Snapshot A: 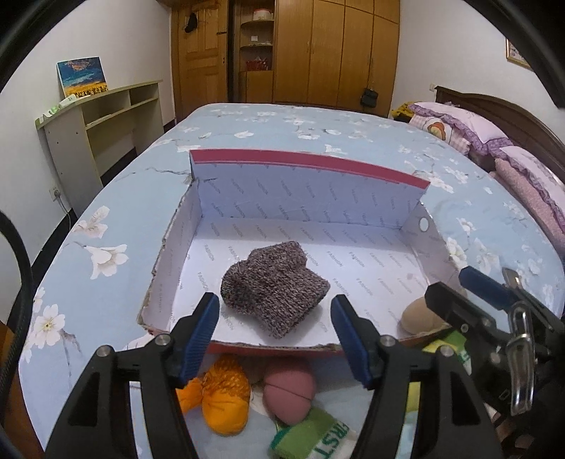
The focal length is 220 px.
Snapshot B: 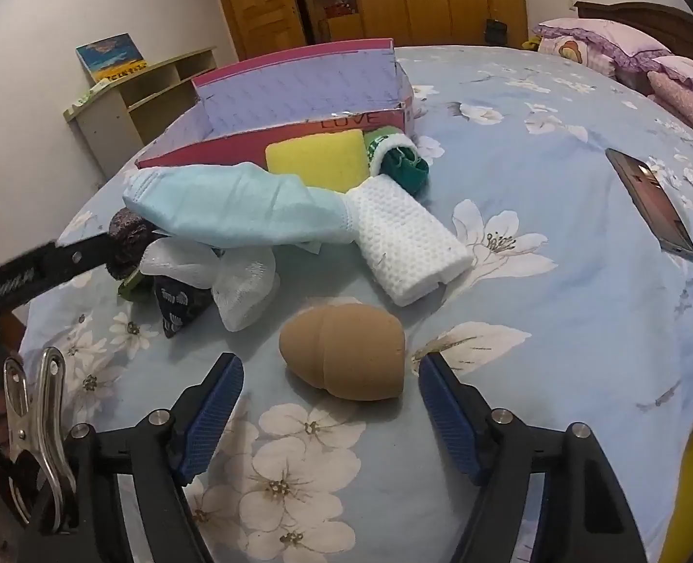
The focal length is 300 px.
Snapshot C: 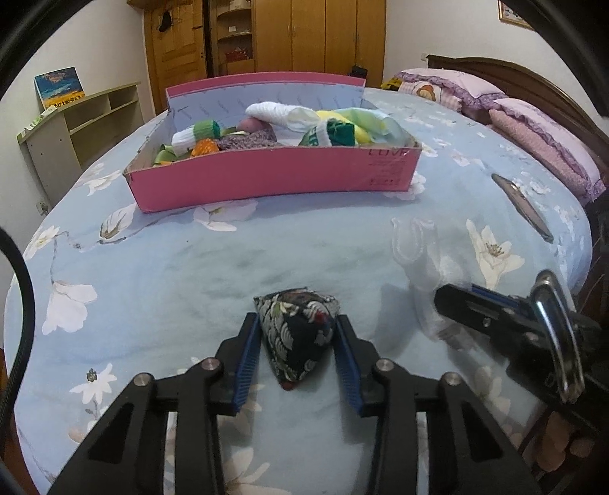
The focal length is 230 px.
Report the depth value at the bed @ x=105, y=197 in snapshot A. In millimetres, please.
310
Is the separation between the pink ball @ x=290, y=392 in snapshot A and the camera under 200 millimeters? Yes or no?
yes
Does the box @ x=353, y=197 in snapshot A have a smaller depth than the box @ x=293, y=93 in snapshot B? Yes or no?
yes
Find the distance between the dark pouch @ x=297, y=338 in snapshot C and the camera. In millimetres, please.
88
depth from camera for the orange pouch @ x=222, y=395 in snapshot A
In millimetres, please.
116
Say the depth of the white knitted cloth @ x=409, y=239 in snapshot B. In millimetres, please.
156
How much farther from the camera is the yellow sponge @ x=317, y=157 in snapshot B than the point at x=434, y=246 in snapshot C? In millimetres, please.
71
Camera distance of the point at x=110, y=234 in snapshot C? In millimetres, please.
164
